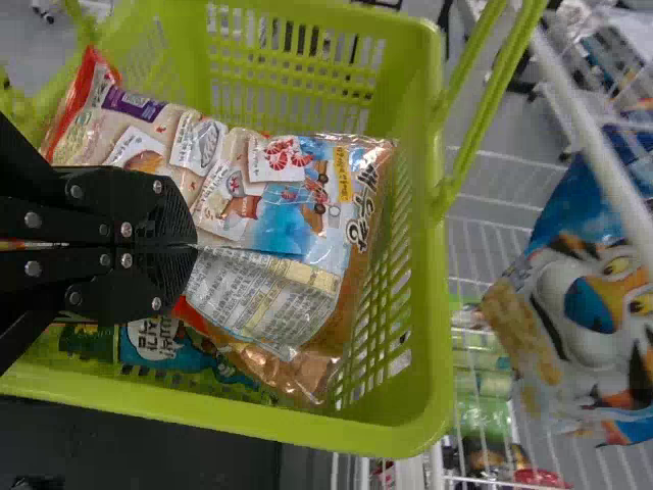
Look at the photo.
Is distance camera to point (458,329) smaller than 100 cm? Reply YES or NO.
YES
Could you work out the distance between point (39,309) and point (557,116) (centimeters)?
about 246 cm
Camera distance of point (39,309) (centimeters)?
about 11 cm
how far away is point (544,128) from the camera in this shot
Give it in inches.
about 81 in
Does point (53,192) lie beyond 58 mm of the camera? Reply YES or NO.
YES
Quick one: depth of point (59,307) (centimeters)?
about 11 cm
